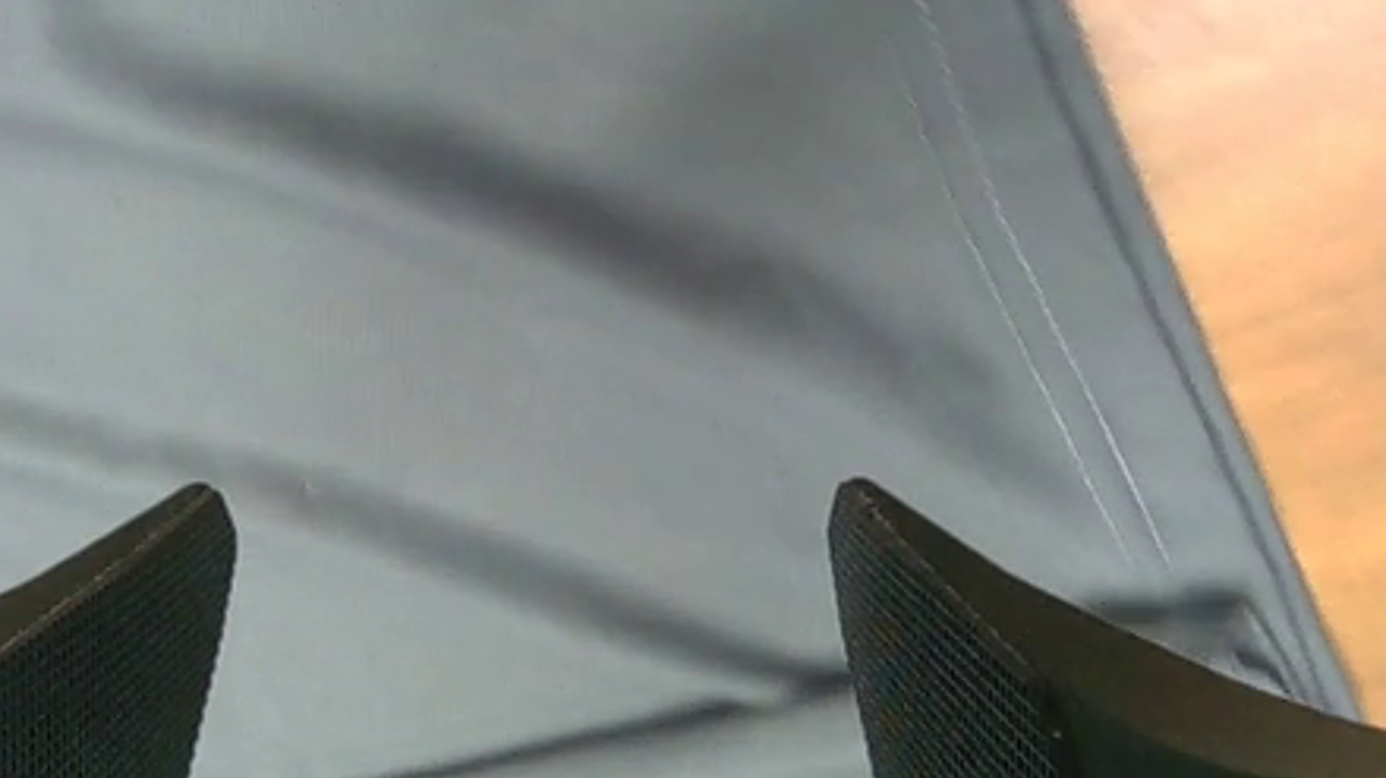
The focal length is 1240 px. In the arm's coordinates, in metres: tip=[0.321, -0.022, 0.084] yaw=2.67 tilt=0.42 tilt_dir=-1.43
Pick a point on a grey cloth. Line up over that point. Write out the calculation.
Grey cloth: pixel (511, 130)
Spot straight below the gripper: (642, 246)
Gap right in the image ~ -0.022 m
Gap up in the image ~ 0.019 m
Image right, in the arm's axes = (cos(yaw), sin(yaw)) = (cos(2.67), sin(2.67)) = (-0.891, 0.454)
Image up, in the arm's axes = (-sin(yaw), cos(yaw)) = (-0.454, -0.891)
Move = gap right * image right + gap up * image up = -0.022 * (-0.891, 0.454) + 0.019 * (-0.454, -0.891) = (0.011, -0.027) m
New position = tip + move = (0.321, -0.022) + (0.011, -0.027) = (0.332, -0.049) m
Length of the move = sqrt(0.011**2 + (-0.027)**2) = 0.029 m
Lined up before moving (within 0.02 m)? 0.029 >= 0.02, so no
